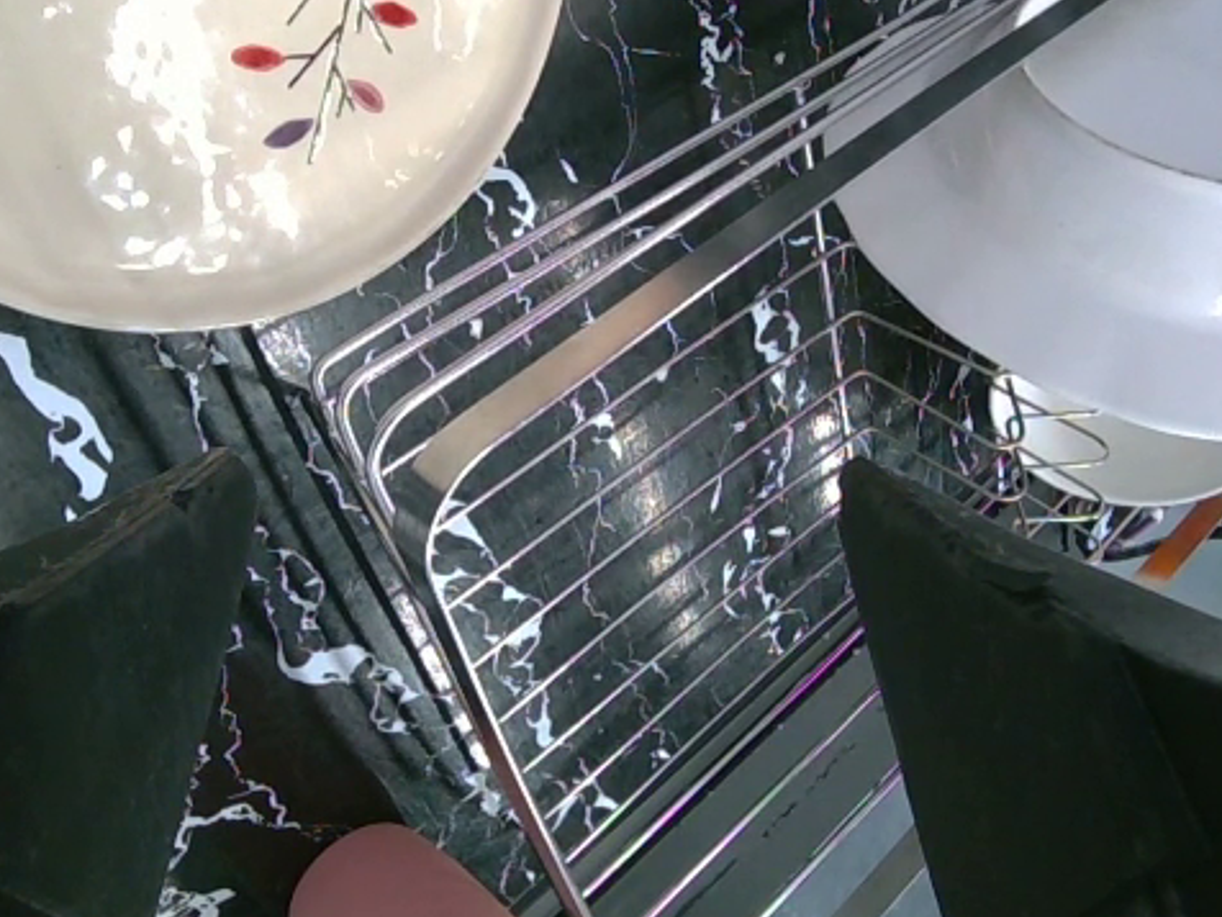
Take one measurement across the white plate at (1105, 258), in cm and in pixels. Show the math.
Actual size: about 12.3 cm
Edge pixels: (1110, 3), (1110, 412)
Size in the image = 412 - 3 = 409 px
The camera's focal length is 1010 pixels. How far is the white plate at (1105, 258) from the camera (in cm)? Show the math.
Depth = focal length * actual size / size in the image = 1010 * 12.3 / 409 = 30.4 cm
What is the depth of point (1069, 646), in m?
0.085
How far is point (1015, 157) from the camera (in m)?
0.290
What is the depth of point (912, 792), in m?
0.119
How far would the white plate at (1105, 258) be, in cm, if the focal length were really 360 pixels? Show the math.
Depth = focal length * actual size / size in the image = 360 * 12.3 / 409 = 10.8 cm
